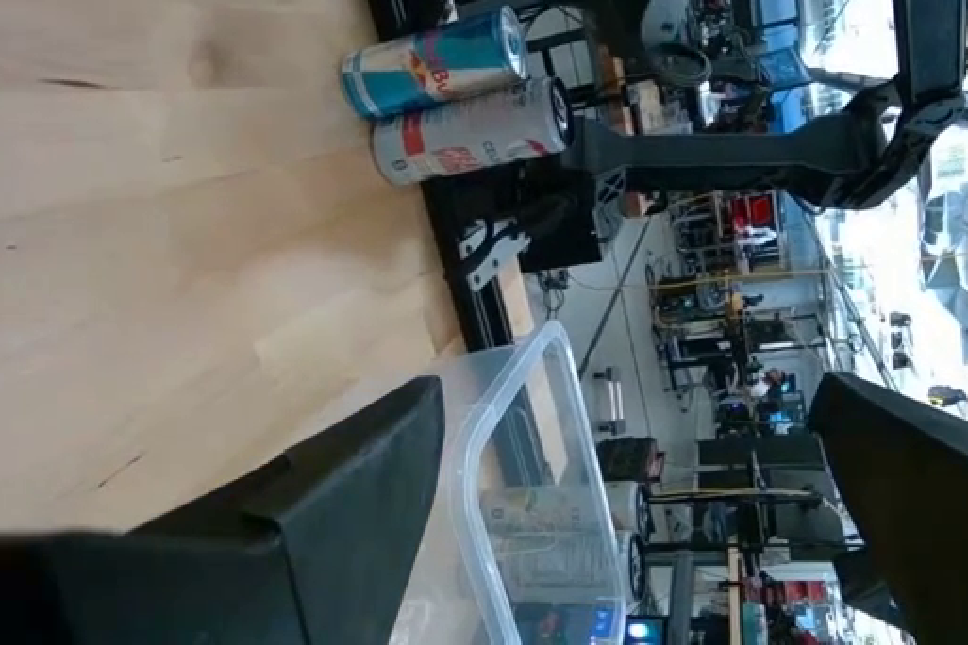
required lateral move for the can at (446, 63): Left
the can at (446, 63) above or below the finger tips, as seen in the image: Above
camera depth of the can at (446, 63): 43.3 cm
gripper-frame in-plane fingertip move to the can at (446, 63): 9.5 cm to the left, 6.2 cm up
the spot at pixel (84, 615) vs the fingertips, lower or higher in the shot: Lower
